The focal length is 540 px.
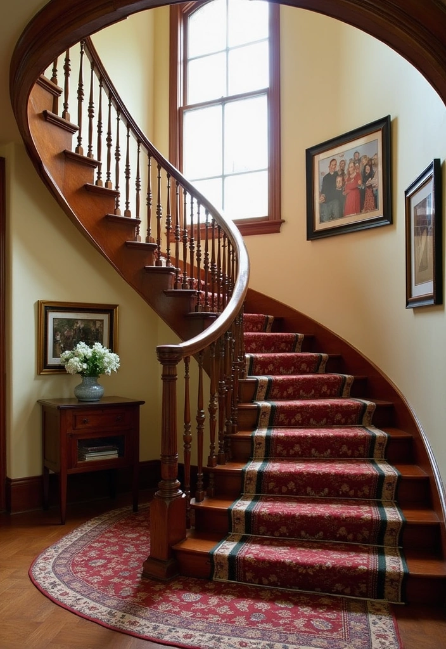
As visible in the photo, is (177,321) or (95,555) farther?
(177,321)

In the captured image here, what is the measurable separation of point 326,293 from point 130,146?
250cm

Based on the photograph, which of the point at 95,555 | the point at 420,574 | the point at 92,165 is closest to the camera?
the point at 420,574

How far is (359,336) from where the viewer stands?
4.21m

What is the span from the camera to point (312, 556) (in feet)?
8.29

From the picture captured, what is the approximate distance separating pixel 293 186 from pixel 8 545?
145 inches

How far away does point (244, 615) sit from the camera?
89.0 inches

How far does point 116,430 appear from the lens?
381 cm

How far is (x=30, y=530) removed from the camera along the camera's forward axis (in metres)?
3.41

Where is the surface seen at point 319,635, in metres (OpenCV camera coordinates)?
(0.38, 1.21, 2.10)

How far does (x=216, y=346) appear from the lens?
122 inches

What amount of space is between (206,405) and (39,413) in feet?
4.20

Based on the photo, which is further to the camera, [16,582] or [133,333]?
[133,333]

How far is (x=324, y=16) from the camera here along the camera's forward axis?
15.6 feet

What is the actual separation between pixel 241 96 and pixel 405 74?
7.35 ft

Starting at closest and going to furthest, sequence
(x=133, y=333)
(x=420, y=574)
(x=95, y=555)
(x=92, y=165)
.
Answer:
(x=420, y=574), (x=95, y=555), (x=92, y=165), (x=133, y=333)

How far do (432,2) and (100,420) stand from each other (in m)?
3.02

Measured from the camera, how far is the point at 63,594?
248cm

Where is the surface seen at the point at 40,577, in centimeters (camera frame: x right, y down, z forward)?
(-91, 125, 268)

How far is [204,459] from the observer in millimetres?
4062

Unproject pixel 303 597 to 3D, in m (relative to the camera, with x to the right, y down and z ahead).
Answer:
(0.36, 1.23, 2.43)

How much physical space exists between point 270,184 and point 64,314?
2.32 m
